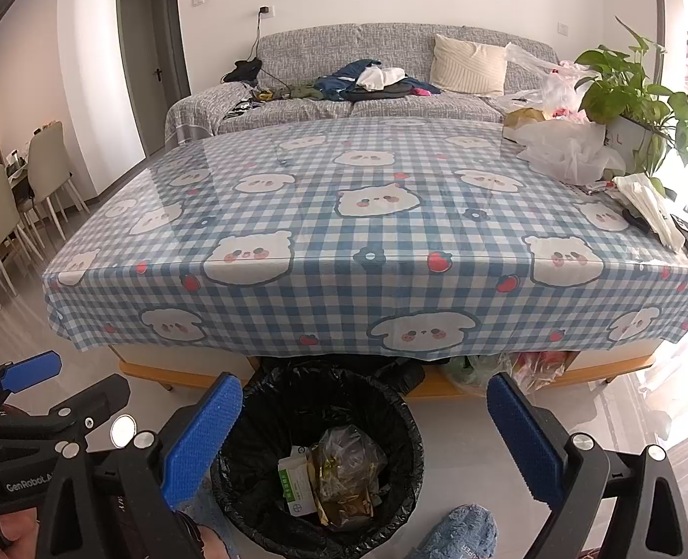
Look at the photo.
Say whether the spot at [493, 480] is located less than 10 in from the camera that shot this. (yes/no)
No
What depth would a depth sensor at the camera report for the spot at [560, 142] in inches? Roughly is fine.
16 in
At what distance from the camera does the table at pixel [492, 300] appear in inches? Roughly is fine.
12 in
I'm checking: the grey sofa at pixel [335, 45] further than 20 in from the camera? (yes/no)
Yes
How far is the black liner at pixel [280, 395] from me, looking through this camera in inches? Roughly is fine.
17 in
